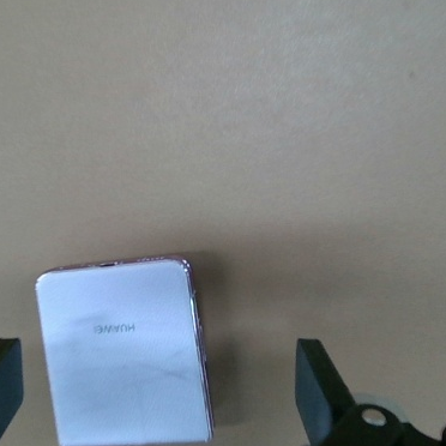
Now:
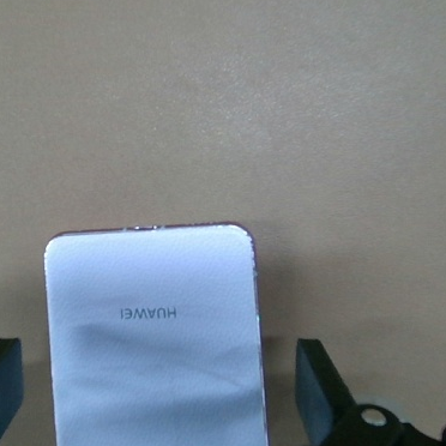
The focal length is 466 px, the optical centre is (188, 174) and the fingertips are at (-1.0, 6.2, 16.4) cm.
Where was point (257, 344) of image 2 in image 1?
[196, 348]
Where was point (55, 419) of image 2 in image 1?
[53, 406]
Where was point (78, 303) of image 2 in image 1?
[63, 323]
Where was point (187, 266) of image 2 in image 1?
[140, 293]
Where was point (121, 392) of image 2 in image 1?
[99, 387]
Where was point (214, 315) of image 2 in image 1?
[162, 328]
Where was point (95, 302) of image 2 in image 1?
[75, 322]
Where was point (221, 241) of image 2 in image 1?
[163, 273]
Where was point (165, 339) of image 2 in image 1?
[128, 347]
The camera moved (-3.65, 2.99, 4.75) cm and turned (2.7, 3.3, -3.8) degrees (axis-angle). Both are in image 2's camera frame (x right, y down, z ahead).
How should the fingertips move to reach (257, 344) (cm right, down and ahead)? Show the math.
Match in image 1: (196, 348)
Lens distortion: small
With the camera's turn undone = (196, 348) rotated by (-2.7, -3.3, 3.8) degrees = (157, 373)
Shift in x = 157 − 257 = -100 px
Pixels from centre = 157 − 188 = -31 px
Depth = (focal length × move right − pixels from centre × move ahead) / shift = (466 × (-3.65) − (-31) × 4.75) / (-100) = (-1700.9 − (-147.25)) / (-100) = -1553.65 / (-100) = 15.5 cm
Right of the camera = (x − centre x) × depth / focal length = (257 − 188) × 15.5 / 466 = 2.3 cm
Down from the camera = (y − centre y) × depth / focal length = (344 − 174) × 15.5 / 466 = 5.7 cm
Offset = (right, down, depth) − fingertips = (2.3, 5.7, 15.5) − (-1.0, 6.2, 16.4) = (3.3, -0.5, -0.9) cm
If I closed now, would that point be between the fingertips? maybe
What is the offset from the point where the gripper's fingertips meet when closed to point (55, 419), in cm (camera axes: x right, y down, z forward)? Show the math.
Match in image 1: (53, 406)
Lens distortion: small
With the camera's turn undone = (53, 406) rotated by (-2.7, -3.3, 3.8) degrees = (3, 428)
Shift in x = 3 − 55 = -52 px
Pixels from centre = 3 − 188 = -185 px
Depth = (focal length × move right − pixels from centre × move ahead) / shift = (466 × (-3.65) − (-185) × 4.75) / (-52) = (-1700.9 − (-878.75)) / (-52) = -822.15 / (-52) = 15.8 cm
Right of the camera = (x − centre x) × depth / focal length = (55 − 188) × 15.8 / 466 = -4.5 cm
Down from the camera = (y − centre y) × depth / focal length = (419 − 174) × 15.8 / 466 = 8.3 cm
Offset = (right, down, depth) − fingertips = (-4.5, 8.3, 15.8) − (-1.0, 6.2, 16.4) = (-3.5, 2.1, -0.6) cm
If I closed now, would that point be between the fingertips? no
